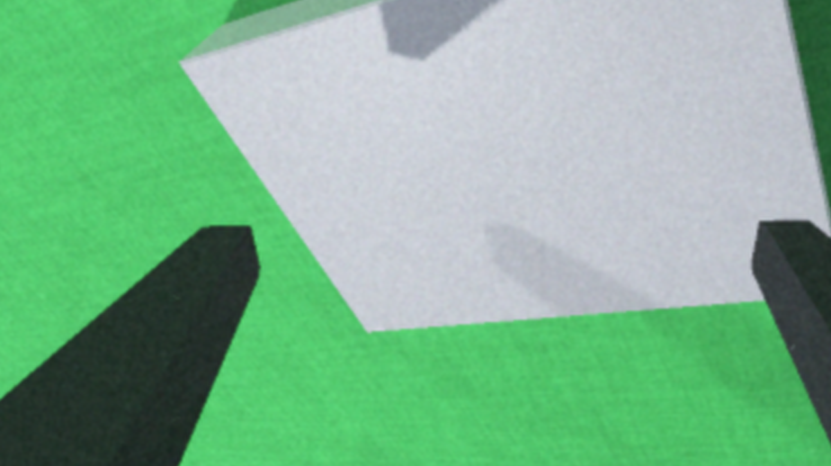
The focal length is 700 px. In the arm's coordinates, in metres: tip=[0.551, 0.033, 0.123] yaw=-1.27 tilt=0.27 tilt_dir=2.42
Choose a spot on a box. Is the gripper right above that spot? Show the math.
Box: at (539, 113)
Spot straight below the gripper: (538, 138)
Gap right in the picture ≈ 0.000 m
Gap up in the picture ≈ 0.007 m
Picture right, in the arm's axes = (cos(yaw), sin(yaw)) = (cos(-1.27), sin(-1.27)) = (0.296, -0.955)
Picture up, in the arm's axes = (-sin(yaw), cos(yaw)) = (0.955, 0.296)
Move = gap right · picture right + gap up · picture up = 0.000 · (0.296, -0.955) + 0.007 · (0.955, 0.296) = (0.007, 0.002) m
Target = tip + move = (0.551, 0.033) + (0.007, 0.002) = (0.558, 0.035) m
Length of the move = √(0.007² + 0.002²) = 0.007 m
Lined up (within 0.02 m)? 0.007 < 0.02, so yes
